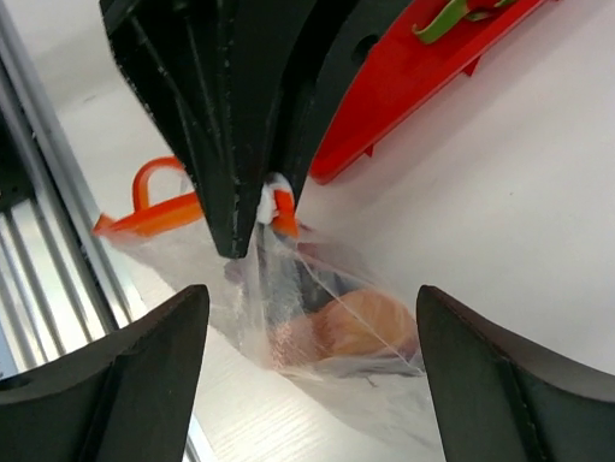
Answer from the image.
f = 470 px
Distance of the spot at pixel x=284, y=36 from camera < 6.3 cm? no
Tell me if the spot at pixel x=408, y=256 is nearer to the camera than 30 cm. no
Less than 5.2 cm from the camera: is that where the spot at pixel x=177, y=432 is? no
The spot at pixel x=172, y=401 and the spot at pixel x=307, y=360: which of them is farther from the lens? the spot at pixel x=307, y=360
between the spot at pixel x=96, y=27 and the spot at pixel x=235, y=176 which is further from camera the spot at pixel x=96, y=27
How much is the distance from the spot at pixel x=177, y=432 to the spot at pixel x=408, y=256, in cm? 36.7 cm
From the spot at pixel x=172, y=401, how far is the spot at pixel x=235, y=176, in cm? 6.0 cm
